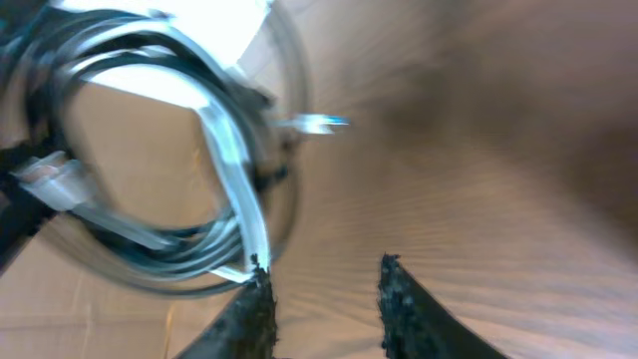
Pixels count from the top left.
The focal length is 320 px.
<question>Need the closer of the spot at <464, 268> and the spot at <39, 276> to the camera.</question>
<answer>The spot at <464, 268> sits closer.</answer>
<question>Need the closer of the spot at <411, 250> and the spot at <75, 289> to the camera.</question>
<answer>The spot at <411, 250> sits closer.</answer>
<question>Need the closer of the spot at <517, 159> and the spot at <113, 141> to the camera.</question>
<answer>The spot at <517, 159> sits closer.</answer>
